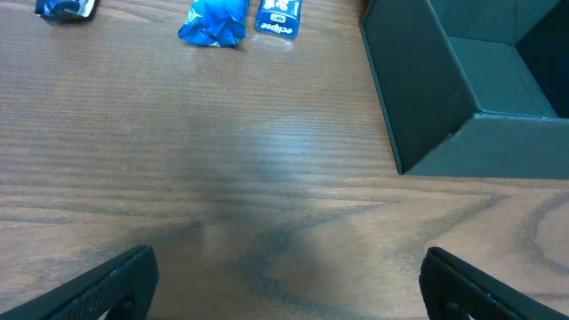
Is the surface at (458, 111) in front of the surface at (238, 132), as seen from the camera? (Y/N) Y
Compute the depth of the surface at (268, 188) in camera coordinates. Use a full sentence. From the viewpoint of this photo, the surface at (268, 188) is 7.9 in away.
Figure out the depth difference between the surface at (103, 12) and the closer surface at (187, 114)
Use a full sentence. The front-to-back separation from the surface at (187, 114) back to the surface at (103, 12) is 1.4 in.
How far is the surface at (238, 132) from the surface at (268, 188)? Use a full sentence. The Euclidean distance from the surface at (238, 132) to the surface at (268, 188) measures 2.0 in.
